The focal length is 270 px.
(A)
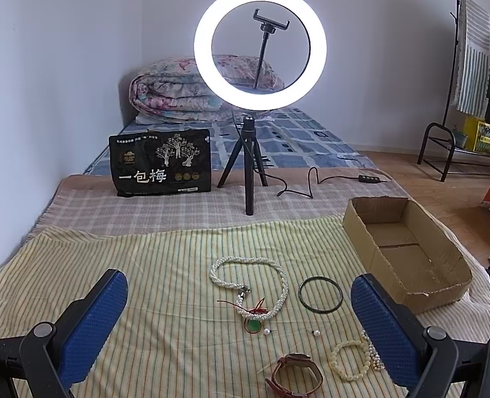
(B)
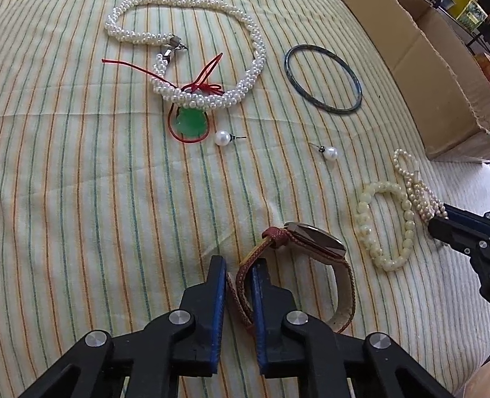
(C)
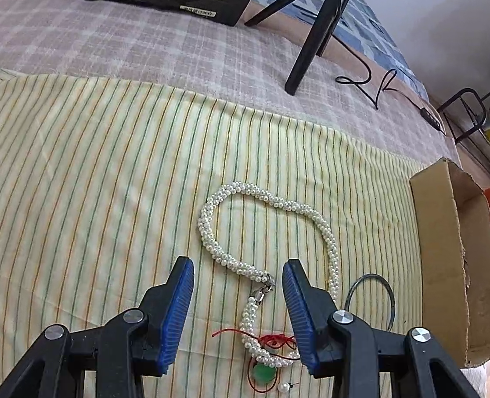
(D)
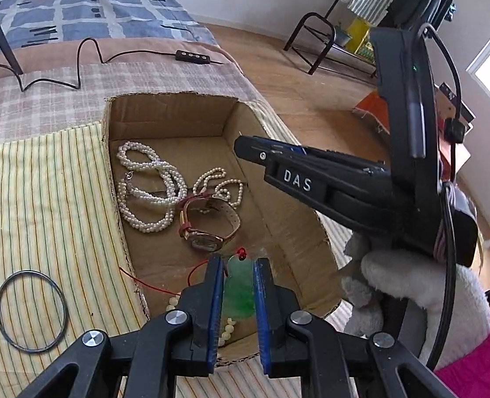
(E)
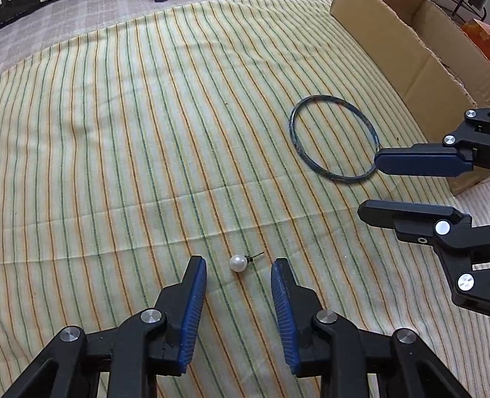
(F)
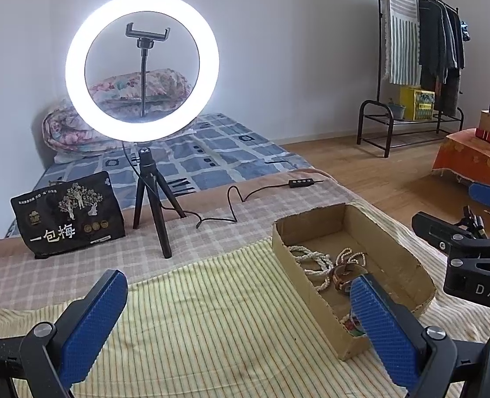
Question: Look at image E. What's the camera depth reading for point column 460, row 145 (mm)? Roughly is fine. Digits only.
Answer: 109

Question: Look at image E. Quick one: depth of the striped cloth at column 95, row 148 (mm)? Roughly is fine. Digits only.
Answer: 142

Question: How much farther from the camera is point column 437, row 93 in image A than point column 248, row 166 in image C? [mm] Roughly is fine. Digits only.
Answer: 1545

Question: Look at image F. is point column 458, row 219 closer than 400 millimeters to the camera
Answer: No.

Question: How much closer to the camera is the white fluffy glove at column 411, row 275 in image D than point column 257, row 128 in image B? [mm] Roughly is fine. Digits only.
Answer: 47

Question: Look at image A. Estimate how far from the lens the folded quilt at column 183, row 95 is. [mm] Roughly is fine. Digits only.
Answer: 1163

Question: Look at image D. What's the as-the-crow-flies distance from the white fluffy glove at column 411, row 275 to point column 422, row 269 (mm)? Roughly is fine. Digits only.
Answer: 6

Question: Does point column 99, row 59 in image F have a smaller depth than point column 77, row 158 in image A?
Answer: No.

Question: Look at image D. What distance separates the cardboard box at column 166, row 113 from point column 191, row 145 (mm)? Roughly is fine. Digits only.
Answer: 54

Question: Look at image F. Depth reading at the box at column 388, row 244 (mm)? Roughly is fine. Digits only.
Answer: 405

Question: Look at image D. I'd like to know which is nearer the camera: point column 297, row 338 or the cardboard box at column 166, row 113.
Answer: point column 297, row 338

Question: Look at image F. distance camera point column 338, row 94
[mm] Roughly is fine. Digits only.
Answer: 1977

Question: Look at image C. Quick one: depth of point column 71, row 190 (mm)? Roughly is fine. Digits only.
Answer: 149

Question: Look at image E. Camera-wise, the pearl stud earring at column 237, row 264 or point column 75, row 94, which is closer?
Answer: pearl stud earring at column 237, row 264

